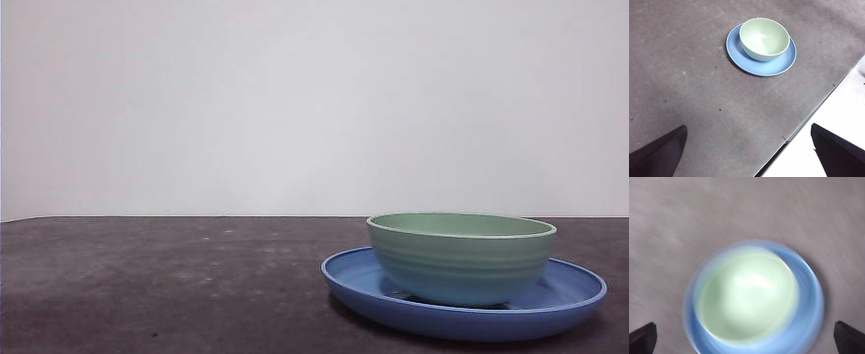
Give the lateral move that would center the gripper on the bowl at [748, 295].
Right 0.005 m
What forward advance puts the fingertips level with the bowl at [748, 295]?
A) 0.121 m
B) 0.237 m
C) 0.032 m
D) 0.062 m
B) 0.237 m
